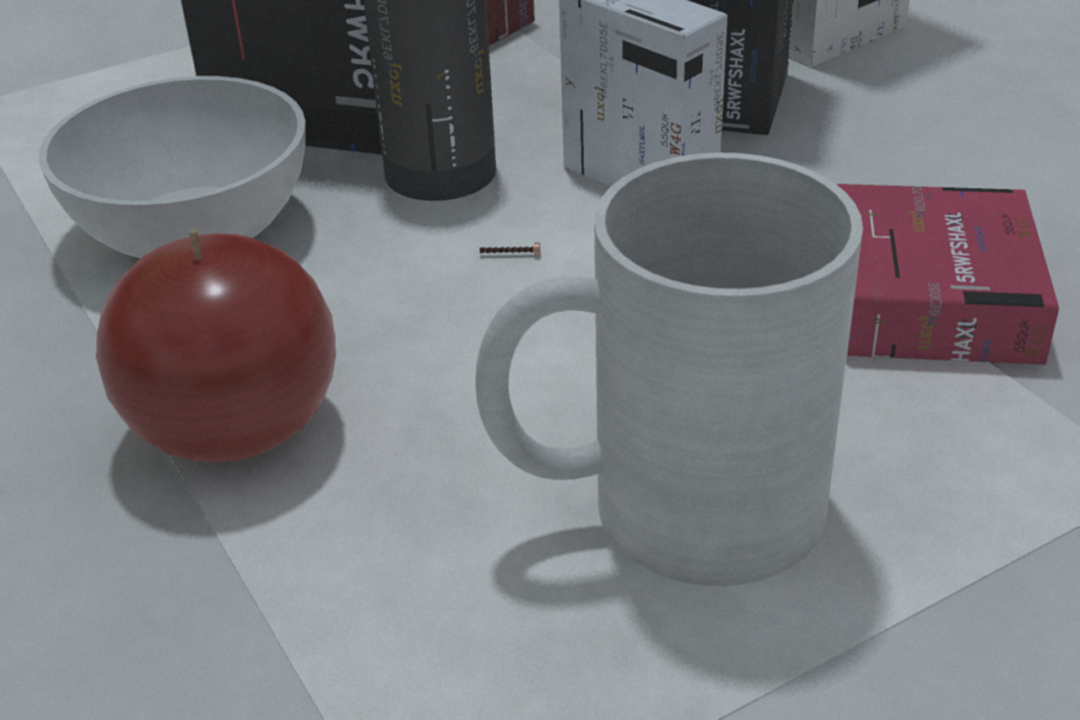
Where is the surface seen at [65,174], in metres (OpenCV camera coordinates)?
(-0.195, -0.076, 0.578)

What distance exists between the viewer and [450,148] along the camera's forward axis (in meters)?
0.596

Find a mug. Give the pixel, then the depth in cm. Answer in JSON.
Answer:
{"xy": [702, 363], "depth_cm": 37.6}

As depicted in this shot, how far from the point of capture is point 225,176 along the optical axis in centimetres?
61.7

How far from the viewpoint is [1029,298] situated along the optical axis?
0.494 metres

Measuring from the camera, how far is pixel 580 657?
0.408 metres

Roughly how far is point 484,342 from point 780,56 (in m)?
0.309

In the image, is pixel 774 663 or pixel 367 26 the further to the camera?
pixel 367 26

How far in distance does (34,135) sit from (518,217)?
248mm

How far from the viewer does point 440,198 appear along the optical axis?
0.610 meters

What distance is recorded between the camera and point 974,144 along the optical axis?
0.634 meters

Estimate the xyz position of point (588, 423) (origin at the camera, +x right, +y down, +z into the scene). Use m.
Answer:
(0.017, 0.022, 0.490)

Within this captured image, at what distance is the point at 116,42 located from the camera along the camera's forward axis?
75.1cm

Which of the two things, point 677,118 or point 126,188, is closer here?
point 677,118

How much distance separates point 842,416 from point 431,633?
0.166 m

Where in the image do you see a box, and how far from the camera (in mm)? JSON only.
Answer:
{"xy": [950, 276], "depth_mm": 506}

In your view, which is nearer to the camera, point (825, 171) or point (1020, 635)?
point (1020, 635)

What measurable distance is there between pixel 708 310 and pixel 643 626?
4.16 inches

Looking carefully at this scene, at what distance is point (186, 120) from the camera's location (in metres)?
0.617
